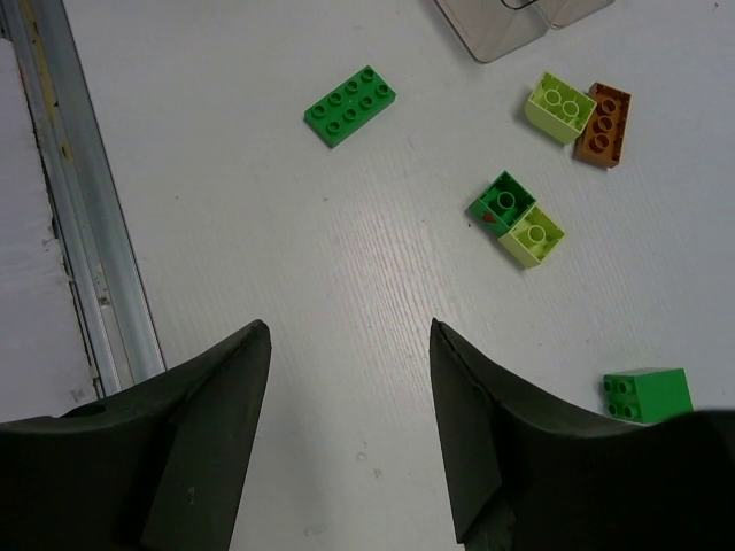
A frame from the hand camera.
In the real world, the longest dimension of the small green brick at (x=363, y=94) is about 65 millimetres.
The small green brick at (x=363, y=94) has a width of 34 millimetres.
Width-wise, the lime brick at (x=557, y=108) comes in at 48 millimetres.
